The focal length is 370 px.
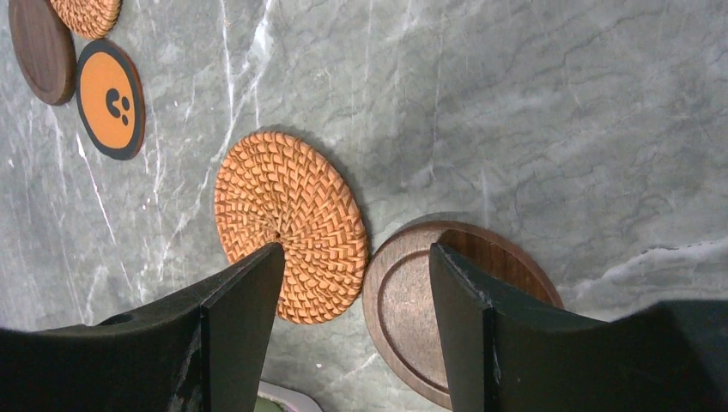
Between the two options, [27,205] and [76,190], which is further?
[27,205]

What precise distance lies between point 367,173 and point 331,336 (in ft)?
0.324

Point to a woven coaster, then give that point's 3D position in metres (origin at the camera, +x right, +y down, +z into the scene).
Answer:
[287,223], at (-0.044, 0.010, 0.197)

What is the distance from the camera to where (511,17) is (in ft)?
0.406

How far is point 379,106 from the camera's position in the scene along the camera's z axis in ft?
0.516

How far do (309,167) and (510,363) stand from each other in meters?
0.134

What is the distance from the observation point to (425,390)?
17.4 centimetres

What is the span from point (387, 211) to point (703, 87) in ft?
0.373

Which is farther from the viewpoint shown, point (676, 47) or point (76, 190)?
point (76, 190)

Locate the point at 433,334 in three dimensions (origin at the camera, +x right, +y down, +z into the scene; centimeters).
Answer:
(2.8, 5.8, 16.5)

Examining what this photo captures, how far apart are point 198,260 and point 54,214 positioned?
239 millimetres

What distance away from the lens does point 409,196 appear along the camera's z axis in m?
0.161

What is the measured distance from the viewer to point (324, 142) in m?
0.177

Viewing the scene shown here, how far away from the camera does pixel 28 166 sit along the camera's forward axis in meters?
0.382

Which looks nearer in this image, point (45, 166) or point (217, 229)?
point (217, 229)

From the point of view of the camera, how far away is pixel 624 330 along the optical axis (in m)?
0.040

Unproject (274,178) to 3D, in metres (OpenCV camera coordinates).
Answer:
(-0.050, -0.014, 0.194)

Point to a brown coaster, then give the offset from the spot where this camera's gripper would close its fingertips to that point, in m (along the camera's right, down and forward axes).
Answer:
[399, 318], offset (0.019, 0.035, 0.024)

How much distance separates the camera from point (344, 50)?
159 mm
